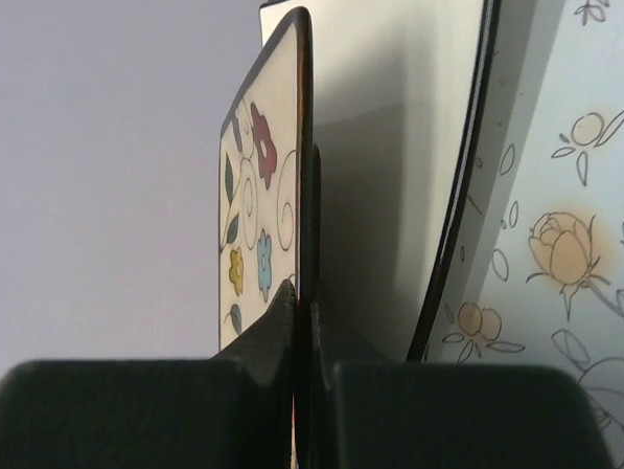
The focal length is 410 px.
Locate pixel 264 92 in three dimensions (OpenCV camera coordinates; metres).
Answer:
(-0.019, -0.057, 0.166)

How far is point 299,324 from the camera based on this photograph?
11.3cm

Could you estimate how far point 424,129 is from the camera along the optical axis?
0.151 metres

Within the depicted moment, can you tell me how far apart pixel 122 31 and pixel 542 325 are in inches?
14.31

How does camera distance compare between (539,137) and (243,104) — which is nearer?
(539,137)

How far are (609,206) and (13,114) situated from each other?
1.288ft

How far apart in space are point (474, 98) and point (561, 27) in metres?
0.027

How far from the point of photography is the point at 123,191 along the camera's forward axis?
368mm

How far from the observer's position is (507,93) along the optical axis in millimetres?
122

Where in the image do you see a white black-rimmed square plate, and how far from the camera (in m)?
(412,139), 0.159 m

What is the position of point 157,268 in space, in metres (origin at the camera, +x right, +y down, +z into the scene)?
(-0.152, 0.033, 0.400)

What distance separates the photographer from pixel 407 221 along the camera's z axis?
0.159 meters

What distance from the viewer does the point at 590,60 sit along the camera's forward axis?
0.100 metres

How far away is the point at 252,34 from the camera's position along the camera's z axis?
1.204 ft

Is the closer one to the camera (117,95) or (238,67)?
(117,95)

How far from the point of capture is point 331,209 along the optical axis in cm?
21.8

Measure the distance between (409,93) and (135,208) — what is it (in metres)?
0.296

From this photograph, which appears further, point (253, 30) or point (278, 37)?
point (253, 30)
